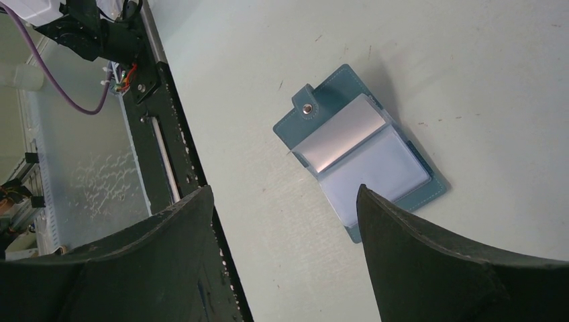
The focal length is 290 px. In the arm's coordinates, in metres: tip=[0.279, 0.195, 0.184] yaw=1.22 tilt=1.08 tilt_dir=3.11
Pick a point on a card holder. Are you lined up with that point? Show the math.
Card holder: at (342, 135)
Spot straight below the gripper: (370, 191)
Gap right in the image ≈ -0.022 m
Gap up in the image ≈ 0.057 m
Image right, in the arm's axes = (cos(yaw), sin(yaw)) = (cos(1.22), sin(1.22)) = (0.344, 0.939)
Image up, in the arm's axes = (-sin(yaw), cos(yaw)) = (-0.939, 0.344)
Move = gap right × image right + gap up × image up = -0.022 × (0.344, 0.939) + 0.057 × (-0.939, 0.344) = (-0.061, -0.001) m
Target = tip + move = (0.279, 0.195) + (-0.061, -0.001) = (0.218, 0.194) m
Length of the move = √((-0.061)² + (-0.001)²) = 0.061 m
Lined up (within 0.02 m)? 0.061 ≥ 0.02, so no
